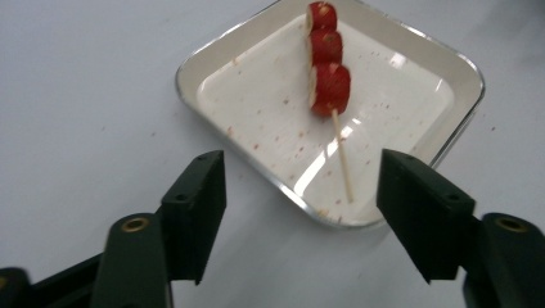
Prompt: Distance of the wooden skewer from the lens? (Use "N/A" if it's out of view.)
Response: About 159 mm

